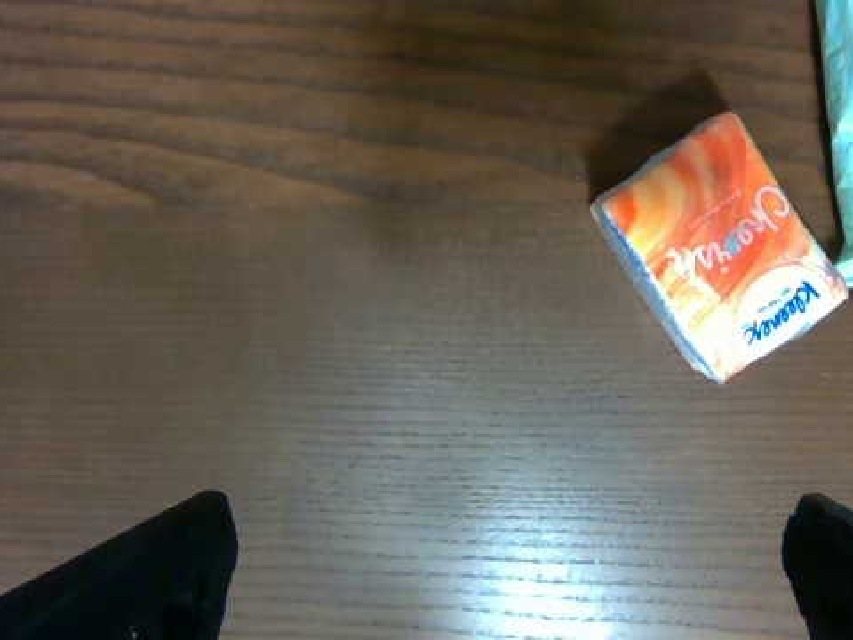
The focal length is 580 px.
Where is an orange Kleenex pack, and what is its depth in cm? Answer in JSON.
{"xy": [740, 283], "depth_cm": 18.1}
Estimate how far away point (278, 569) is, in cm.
22.5
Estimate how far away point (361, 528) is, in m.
0.223
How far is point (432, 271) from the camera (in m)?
0.210
